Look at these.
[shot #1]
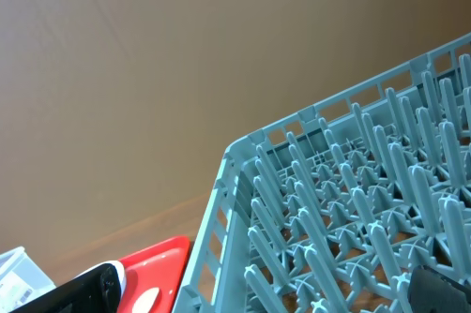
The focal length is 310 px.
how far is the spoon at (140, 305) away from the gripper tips 15.7 inches
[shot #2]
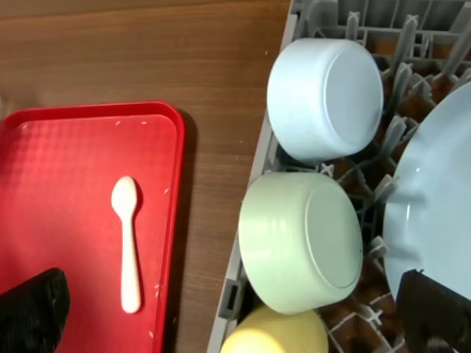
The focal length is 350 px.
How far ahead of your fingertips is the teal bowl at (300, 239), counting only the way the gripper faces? 4.9 inches
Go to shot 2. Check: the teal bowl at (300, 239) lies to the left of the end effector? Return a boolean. false
